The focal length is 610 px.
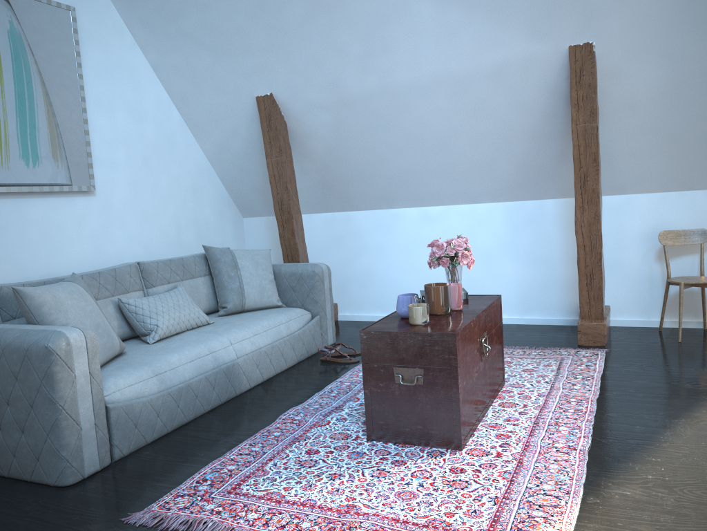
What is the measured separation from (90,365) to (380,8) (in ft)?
8.83

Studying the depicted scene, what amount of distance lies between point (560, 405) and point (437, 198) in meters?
2.30

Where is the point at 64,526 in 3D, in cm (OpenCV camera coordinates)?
(-99, 90, 210)

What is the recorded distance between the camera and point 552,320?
465cm

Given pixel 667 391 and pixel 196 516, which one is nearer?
pixel 196 516

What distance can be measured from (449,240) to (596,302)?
1.48 metres

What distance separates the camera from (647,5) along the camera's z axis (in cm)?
337

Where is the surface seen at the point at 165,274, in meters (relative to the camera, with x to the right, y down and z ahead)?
(-1.18, 0.06, 3.84)

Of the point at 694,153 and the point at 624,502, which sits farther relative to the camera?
the point at 694,153

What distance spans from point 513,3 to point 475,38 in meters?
0.31

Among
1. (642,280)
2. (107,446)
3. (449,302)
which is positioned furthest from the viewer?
(642,280)

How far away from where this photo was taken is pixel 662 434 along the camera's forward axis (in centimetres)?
252

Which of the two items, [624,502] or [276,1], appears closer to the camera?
[624,502]

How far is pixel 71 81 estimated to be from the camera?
13.0ft

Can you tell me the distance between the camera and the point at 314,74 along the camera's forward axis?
4300 millimetres

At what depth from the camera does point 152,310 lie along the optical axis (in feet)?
11.3

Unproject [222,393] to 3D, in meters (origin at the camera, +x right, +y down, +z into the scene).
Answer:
(-0.70, 0.69, 3.29)

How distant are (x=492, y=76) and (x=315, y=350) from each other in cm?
217

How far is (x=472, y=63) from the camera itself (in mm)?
3907

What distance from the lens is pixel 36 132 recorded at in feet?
12.2

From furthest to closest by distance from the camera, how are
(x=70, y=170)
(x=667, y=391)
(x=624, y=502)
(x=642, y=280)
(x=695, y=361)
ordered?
(x=642, y=280) → (x=70, y=170) → (x=695, y=361) → (x=667, y=391) → (x=624, y=502)

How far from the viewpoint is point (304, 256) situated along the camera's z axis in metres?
4.92

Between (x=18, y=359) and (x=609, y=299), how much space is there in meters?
3.80
